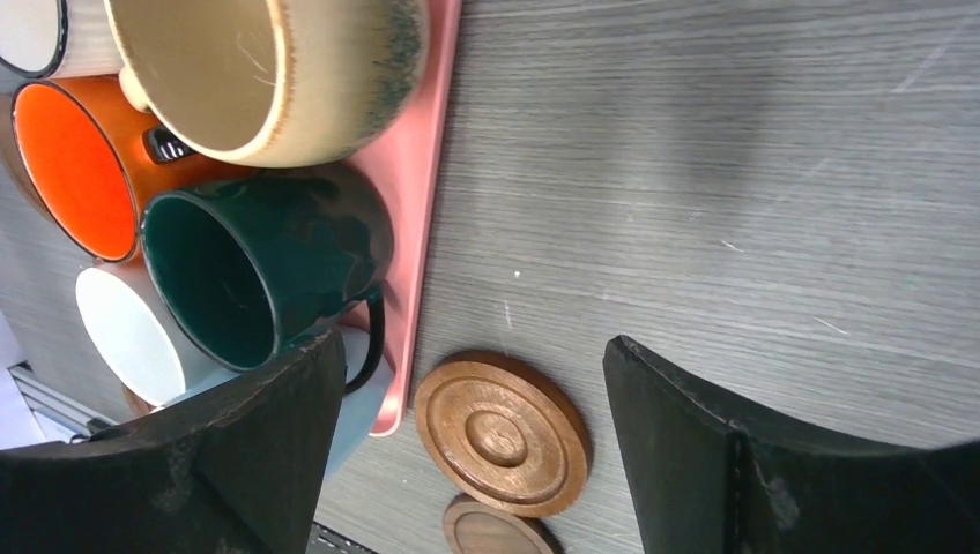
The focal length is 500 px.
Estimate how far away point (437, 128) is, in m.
0.221
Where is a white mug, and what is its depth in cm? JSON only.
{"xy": [56, 34], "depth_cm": 18.3}
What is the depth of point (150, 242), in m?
0.226
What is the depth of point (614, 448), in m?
0.260
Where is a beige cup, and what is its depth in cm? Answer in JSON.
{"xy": [307, 104], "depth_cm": 15.4}
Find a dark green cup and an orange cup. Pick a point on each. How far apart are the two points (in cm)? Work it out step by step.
Dark green cup: pixel (271, 245), depth: about 20.1 cm
Orange cup: pixel (93, 181), depth: about 24.5 cm
Gap in the image plane: about 11.4 cm
Depth gap = 24.5 - 20.1 = 4.4 cm
Total distance = sqrt(gap in the image plane^2 + depth gap^2) = sqrt(11.4^2 + 4.4^2) = 12.2 cm
